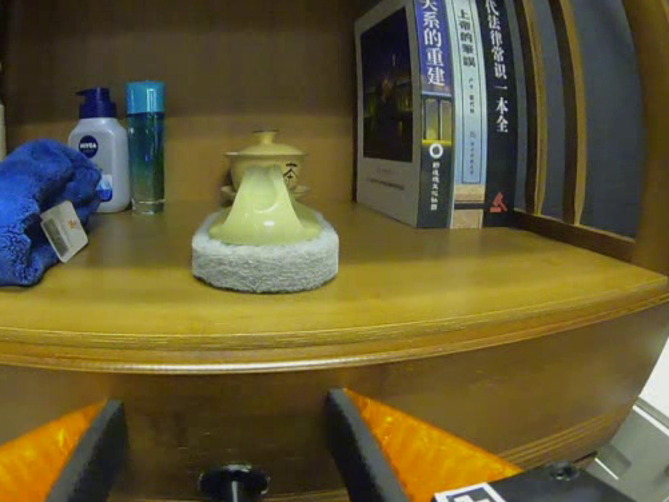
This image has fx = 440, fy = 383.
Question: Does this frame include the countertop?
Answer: Yes

